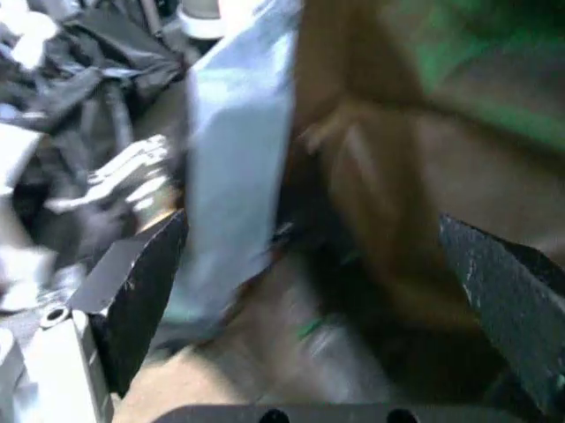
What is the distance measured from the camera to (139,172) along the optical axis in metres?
0.228

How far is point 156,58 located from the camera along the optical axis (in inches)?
28.45

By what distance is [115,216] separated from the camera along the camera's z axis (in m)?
0.212

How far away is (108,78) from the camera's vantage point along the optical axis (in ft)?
2.093

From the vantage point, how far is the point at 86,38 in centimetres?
72.4

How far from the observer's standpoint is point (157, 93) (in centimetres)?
70.9

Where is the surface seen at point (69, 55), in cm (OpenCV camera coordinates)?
(-58.3, -32.8, 78.8)

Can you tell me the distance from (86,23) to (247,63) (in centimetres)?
80.1

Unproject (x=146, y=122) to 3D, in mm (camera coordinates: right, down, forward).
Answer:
(-324, -165, 695)

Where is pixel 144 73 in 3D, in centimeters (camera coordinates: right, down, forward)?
(-32.6, -25.3, 68.8)

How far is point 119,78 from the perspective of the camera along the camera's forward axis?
2.146 ft

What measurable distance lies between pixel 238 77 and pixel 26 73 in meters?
0.914

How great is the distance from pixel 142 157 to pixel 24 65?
0.829m

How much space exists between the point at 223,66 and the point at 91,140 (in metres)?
0.595

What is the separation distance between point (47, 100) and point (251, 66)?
2.239 ft

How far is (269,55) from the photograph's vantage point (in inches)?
5.95

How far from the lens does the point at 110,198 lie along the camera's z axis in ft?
0.697
